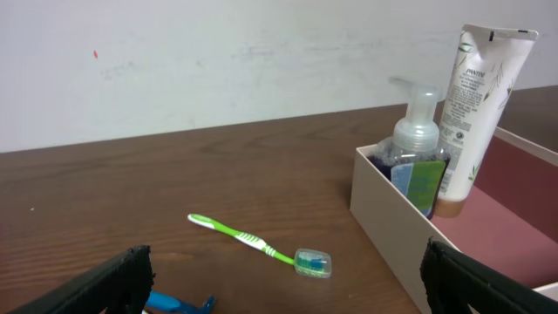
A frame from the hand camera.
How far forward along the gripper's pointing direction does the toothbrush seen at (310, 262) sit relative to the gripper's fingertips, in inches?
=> 5.2 inches
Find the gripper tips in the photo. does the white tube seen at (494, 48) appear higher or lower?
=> higher
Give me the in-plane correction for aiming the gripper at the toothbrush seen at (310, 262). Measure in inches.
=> 1.2 inches to the right, then 5.6 inches down
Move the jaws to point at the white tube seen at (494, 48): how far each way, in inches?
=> 7.6 inches to the right, then 1.9 inches up
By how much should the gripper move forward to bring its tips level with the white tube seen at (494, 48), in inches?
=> 7.9 inches
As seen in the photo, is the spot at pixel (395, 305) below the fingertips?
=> yes
